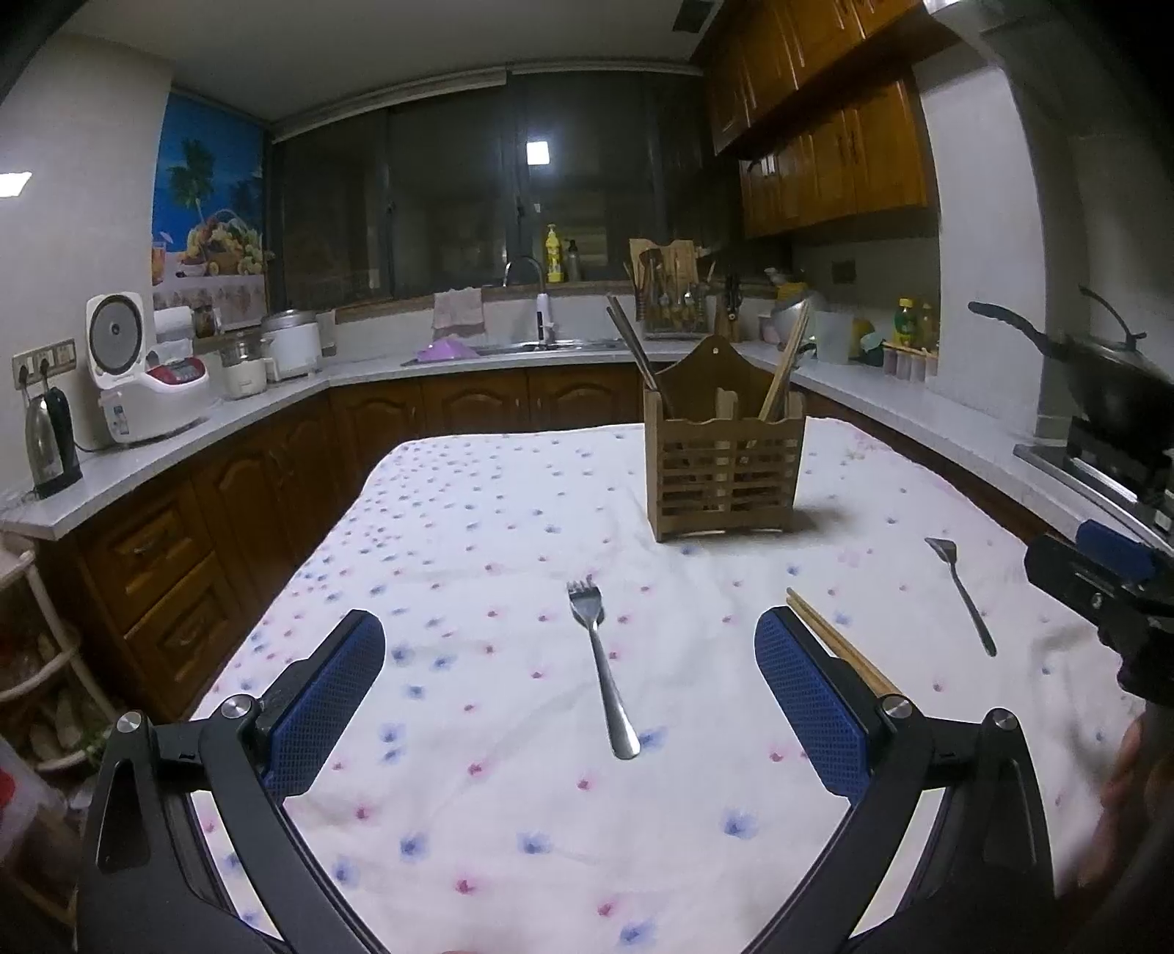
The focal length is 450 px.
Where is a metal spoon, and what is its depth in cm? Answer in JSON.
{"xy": [943, 548], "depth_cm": 33.3}
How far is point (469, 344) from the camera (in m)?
1.862
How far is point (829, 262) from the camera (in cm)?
151.7
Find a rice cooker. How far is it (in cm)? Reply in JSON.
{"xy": [291, 346], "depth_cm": 146.4}
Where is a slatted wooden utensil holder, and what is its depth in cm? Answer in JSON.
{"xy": [715, 475], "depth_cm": 39.3}
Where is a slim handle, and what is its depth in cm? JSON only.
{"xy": [625, 743], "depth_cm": 21.5}
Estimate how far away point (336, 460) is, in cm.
147.4
